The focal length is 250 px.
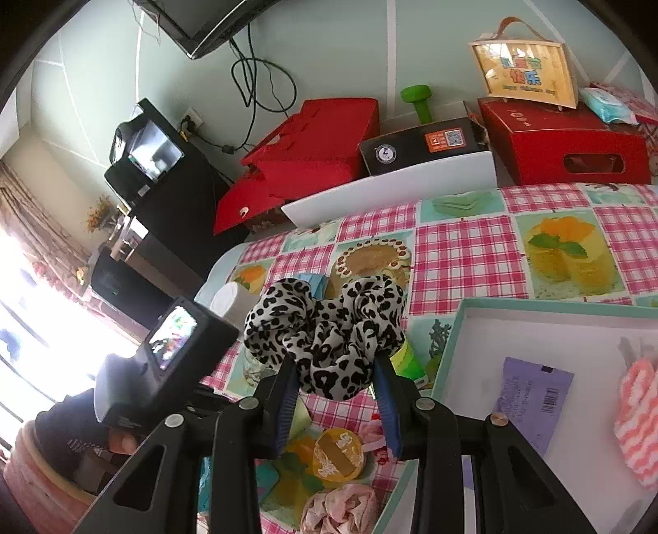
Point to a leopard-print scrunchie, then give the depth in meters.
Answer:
[324, 329], 0.119 meters

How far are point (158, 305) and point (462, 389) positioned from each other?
830mm

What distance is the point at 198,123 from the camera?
2.126 ft

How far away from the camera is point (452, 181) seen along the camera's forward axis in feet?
1.068

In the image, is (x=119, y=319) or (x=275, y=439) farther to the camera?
(x=119, y=319)

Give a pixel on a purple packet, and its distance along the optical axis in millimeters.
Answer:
[529, 398], 128 millimeters

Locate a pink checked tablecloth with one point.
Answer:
(464, 251)

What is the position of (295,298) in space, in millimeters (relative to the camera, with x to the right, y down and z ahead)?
(-19, 4, 125)

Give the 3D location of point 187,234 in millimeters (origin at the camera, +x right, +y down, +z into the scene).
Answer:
(-435, -164, 650)

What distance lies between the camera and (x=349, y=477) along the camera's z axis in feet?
0.532

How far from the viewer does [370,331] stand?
0.376 ft

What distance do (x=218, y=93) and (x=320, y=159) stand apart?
1.769 ft

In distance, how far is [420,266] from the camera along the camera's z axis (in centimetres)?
27.1

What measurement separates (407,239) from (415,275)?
0.058 m

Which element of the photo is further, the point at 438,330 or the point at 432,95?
the point at 432,95

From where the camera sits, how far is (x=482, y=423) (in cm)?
6.8

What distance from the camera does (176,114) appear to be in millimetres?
622

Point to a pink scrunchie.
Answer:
[341,508]

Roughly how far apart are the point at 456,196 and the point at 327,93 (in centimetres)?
47.4

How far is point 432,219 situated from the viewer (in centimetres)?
29.5

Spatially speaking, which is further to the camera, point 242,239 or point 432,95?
point 242,239
